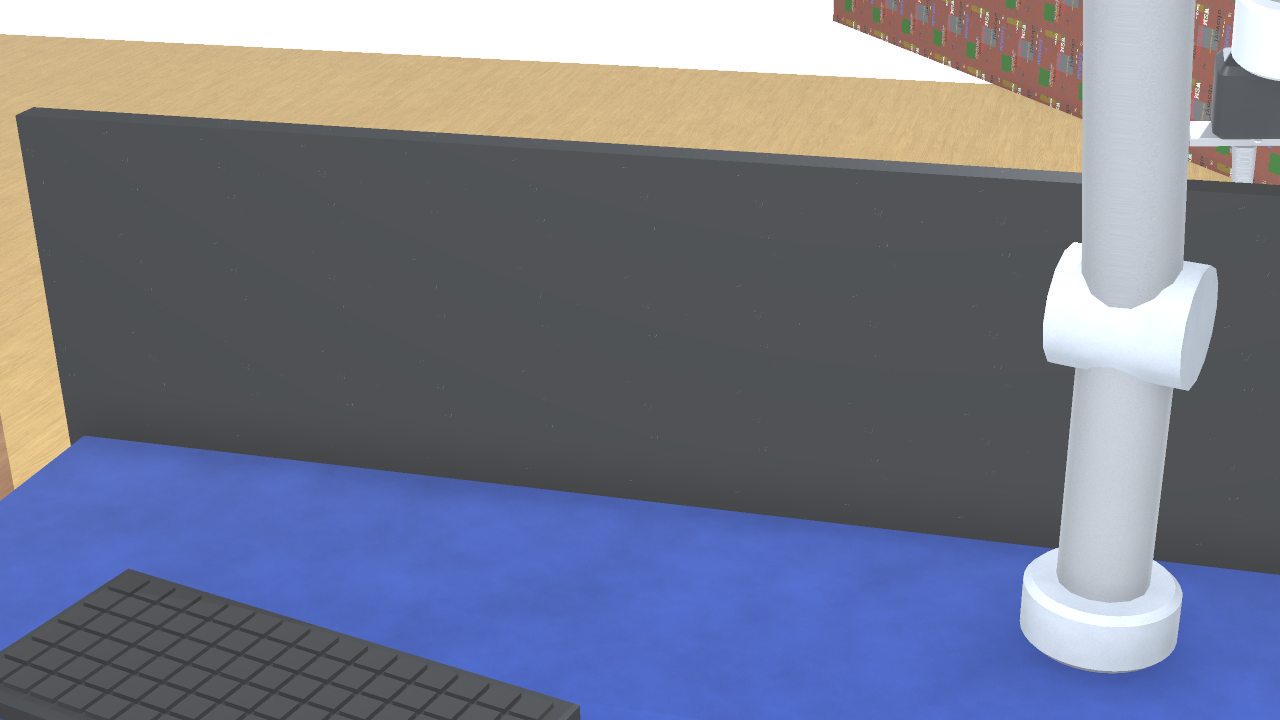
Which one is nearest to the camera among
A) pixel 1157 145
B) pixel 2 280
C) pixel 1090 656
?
pixel 1157 145

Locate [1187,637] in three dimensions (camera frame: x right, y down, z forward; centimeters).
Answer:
(29.7, 15.0, 92.7)

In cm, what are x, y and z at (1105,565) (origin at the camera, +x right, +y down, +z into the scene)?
(24.2, 10.7, 88.8)

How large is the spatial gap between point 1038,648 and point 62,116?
0.680 meters

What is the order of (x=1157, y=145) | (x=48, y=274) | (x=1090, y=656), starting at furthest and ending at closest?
(x=48, y=274), (x=1090, y=656), (x=1157, y=145)

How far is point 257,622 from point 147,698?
0.266 feet

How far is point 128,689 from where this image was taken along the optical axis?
87.0 cm

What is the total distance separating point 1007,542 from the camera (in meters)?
1.024

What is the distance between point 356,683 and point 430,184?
1.036 feet

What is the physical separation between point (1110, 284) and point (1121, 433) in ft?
0.270

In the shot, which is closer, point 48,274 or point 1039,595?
point 1039,595

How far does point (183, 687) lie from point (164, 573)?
151 mm

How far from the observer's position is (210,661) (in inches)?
35.11

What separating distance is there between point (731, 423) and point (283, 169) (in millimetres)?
317

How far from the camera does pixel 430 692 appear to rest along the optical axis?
0.863 m

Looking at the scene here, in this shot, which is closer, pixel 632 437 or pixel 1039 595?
pixel 1039 595

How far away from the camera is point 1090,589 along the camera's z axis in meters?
0.896

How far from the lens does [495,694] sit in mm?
860

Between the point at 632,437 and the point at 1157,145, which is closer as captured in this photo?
the point at 1157,145

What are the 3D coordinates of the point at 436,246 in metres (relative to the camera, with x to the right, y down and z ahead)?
(-0.125, -0.070, 1.048)

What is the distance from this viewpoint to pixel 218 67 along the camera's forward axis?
206.80 inches

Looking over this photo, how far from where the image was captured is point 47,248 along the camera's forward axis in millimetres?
1127

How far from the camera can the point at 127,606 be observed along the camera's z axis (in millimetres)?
943
